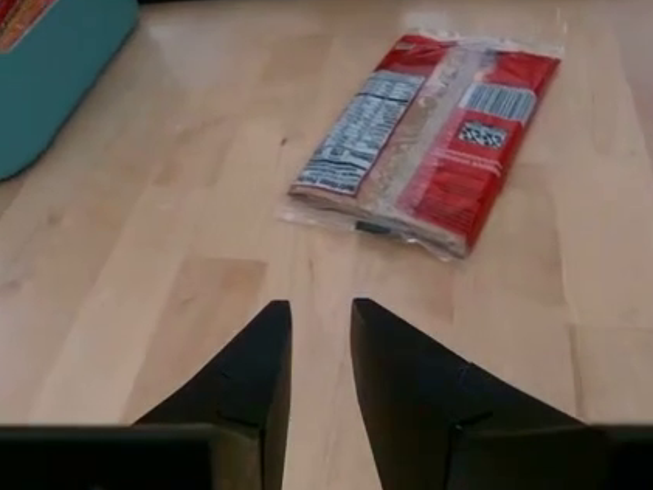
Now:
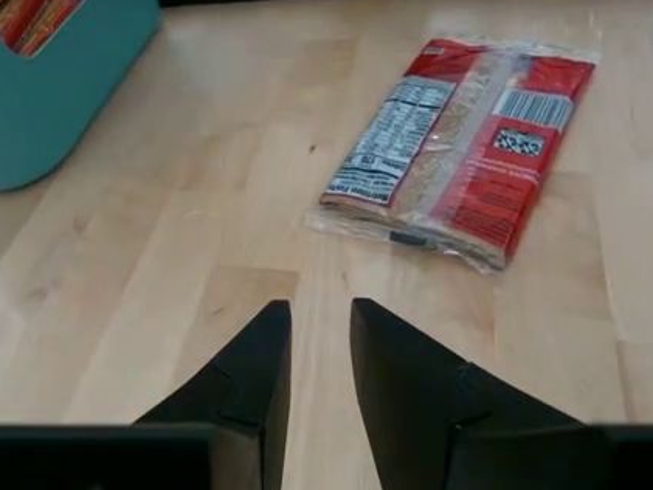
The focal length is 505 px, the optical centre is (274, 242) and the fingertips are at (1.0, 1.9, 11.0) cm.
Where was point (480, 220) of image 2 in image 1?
[442, 210]
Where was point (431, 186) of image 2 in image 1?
[397, 177]
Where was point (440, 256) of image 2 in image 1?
[404, 244]
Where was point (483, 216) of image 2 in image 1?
[445, 206]
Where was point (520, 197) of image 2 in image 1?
[482, 188]
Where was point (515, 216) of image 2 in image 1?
[477, 205]
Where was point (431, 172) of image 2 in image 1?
[398, 164]
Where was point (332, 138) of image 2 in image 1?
[304, 131]
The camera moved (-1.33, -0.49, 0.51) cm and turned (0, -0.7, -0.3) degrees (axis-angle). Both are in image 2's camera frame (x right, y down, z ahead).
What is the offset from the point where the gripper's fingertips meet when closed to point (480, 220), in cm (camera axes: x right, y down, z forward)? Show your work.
In image 1: (442, 210)
Lens distortion: small
With the camera's turn undone = (442, 210) rotated by (0, 0.7, 0.3) degrees = (449, 211)
Shift in x = 449 - 480 = -31 px
Pixels from centre = 449 - 274 = 175 px
Depth = (focal length * move right - pixels from centre * move ahead) / shift = (505 * (-1.33) - 175 * 0.51) / (-31) = (-671.65 - 89.25) / (-31) = -760.9 / (-31) = 24.5 cm
Right of the camera = (x - centre x) * depth / focal length = (480 - 274) * 24.5 / 505 = 10.0 cm
Down from the camera = (y - centre y) * depth / focal length = (220 - 242) * 24.5 / 505 = -1.1 cm
Offset = (right, down, depth) - fingertips = (10.0, -1.1, 24.5) - (1.0, 1.9, 11.0) = (9.0, -3.0, 13.5) cm
Is that point where the fingertips would close? no
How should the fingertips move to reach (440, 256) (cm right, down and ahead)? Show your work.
In image 1: (404, 244)
Lens distortion: small
With the camera's turn undone = (404, 244) rotated by (0, 0.7, 0.3) degrees = (411, 245)
Shift in x = 411 - 440 = -29 px
Pixels from centre = 411 - 274 = 137 px
Depth = (focal length * move right - pixels from centre * move ahead) / shift = (505 * (-1.33) - 137 * 0.51) / (-29) = (-671.65 - 69.87) / (-29) = -741.52 / (-29) = 25.6 cm
Right of the camera = (x - centre x) * depth / focal length = (440 - 274) * 25.6 / 505 = 8.4 cm
Down from the camera = (y - centre y) * depth / focal length = (256 - 242) * 25.6 / 505 = 0.7 cm
Offset = (right, down, depth) - fingertips = (8.4, 0.7, 25.6) - (1.0, 1.9, 11.0) = (7.4, -1.2, 14.6) cm
Is that point where the fingertips would close? no
